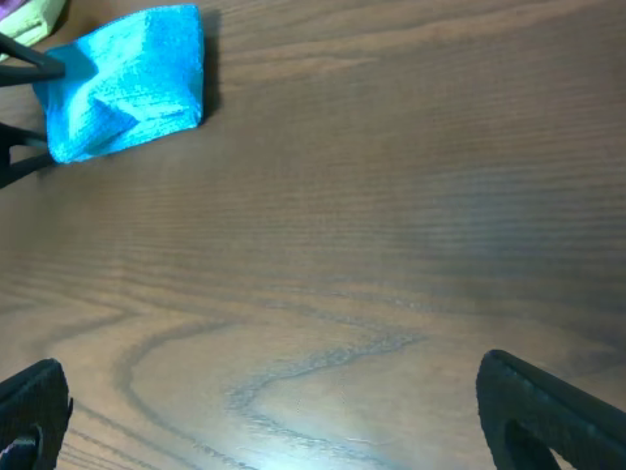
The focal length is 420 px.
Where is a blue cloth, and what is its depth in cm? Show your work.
Position in the image: (125, 98)
Endpoints: (106, 25), (143, 143)
Apparent size = sqrt((143 - 106)**2 + (143 - 25)**2) = 124 px
True size ~ 10.3 cm
Distance = focal length * true size / apparent size = 420 * 10.3 / 124 = 34.9 cm
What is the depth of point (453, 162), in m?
0.23
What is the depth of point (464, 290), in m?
0.21
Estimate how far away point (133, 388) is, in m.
0.28
